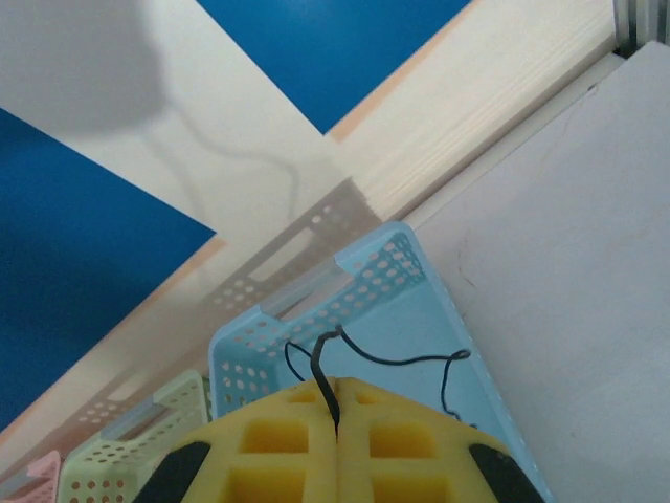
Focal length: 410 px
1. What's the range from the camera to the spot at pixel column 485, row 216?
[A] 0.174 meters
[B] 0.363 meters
[B]
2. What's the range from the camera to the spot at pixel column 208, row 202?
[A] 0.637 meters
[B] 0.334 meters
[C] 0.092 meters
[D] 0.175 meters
[B]
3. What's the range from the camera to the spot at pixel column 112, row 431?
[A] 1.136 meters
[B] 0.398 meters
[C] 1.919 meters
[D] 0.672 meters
[B]
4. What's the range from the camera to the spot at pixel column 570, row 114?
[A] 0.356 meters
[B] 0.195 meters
[A]
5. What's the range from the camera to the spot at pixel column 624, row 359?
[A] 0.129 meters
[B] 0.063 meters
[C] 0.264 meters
[C]
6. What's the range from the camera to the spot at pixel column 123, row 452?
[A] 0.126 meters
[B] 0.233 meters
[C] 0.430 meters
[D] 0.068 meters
[C]
